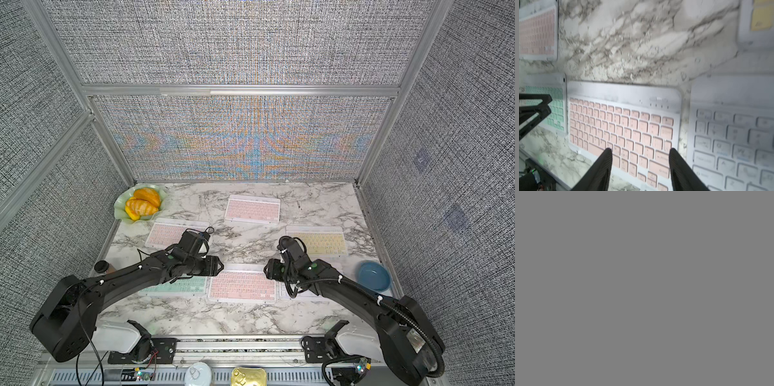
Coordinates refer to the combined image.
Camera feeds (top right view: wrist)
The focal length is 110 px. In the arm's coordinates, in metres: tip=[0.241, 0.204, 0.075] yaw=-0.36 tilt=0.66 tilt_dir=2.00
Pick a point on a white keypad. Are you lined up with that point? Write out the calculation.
White keypad: at (741, 134)
Where the gripper would land if lowered vertically: (663, 132)
Offset right in the picture ≈ 0.082 m
Offset up in the picture ≈ 0.012 m
Picture right, in the arm's axes = (cos(yaw), sin(yaw)) = (cos(-0.36), sin(-0.36)) = (0.936, -0.352)
Picture up, in the arm's axes = (-sin(yaw), cos(yaw)) = (0.352, 0.936)
Move = offset right × picture right + offset up × picture up = 0.082 × (0.936, -0.352) + 0.012 × (0.352, 0.936) = (0.081, -0.018) m
Goal = tip + move = (0.241, 0.204) + (0.081, -0.018) = (0.322, 0.186) m
Distance to move = √(0.081² + (-0.018)²) = 0.083 m
Lined up (within 0.02 m)? 0.083 ≥ 0.02, so no
